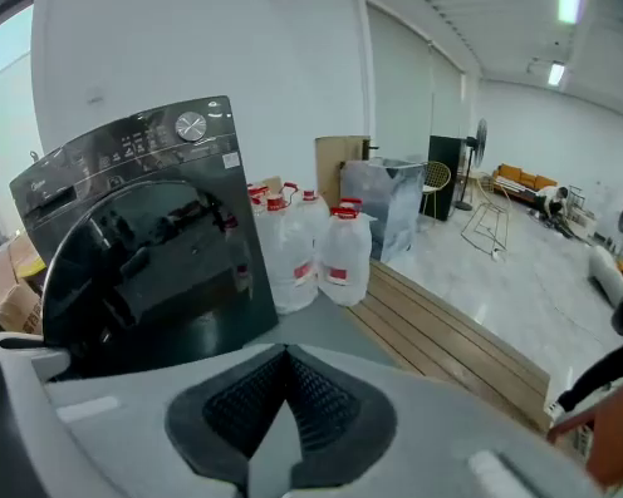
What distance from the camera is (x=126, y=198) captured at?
0.957 ft

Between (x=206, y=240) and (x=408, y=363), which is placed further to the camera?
(x=408, y=363)

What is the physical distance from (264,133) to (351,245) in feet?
2.973

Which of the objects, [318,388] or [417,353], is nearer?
[318,388]

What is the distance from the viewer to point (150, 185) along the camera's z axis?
315mm

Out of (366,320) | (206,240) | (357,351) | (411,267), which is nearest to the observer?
(206,240)

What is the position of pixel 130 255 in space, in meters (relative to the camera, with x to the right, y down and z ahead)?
(-0.433, 0.013, 0.337)

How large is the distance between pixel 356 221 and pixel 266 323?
1.898 feet

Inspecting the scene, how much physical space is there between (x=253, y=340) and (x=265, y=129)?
1.216 meters

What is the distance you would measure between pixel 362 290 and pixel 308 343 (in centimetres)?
41.8

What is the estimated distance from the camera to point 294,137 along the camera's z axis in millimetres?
1225

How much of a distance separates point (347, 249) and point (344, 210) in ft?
0.560

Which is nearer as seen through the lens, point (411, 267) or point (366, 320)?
point (366, 320)

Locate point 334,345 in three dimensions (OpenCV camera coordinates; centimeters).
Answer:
(9.9, 38.7, 71.2)

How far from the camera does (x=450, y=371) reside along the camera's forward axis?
2.092ft

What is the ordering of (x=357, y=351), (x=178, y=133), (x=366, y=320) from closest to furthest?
1. (x=178, y=133)
2. (x=357, y=351)
3. (x=366, y=320)

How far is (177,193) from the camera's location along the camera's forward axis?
36.2cm

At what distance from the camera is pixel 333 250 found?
864 mm

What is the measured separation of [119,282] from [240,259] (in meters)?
0.343

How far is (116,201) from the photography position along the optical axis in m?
0.279

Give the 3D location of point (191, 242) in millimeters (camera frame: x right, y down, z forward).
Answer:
(-306, -17, 429)

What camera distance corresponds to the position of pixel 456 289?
130.6 centimetres

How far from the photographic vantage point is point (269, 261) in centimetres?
69.4
